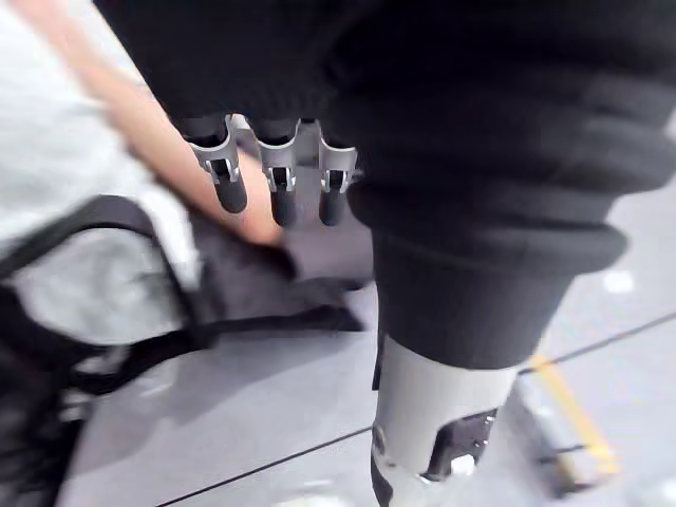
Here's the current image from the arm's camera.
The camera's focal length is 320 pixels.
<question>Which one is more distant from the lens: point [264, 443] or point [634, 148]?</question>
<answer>point [264, 443]</answer>
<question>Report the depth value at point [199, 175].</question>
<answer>roughly 412 mm</answer>
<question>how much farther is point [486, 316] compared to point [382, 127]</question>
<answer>roughly 33 mm</answer>
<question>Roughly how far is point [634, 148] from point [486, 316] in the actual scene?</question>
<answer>roughly 52 mm</answer>
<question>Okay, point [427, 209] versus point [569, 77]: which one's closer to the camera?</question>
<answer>point [569, 77]</answer>
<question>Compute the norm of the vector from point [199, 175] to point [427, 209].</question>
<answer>roughly 405 mm</answer>
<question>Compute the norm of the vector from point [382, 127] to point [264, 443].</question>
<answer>roughly 685 mm</answer>
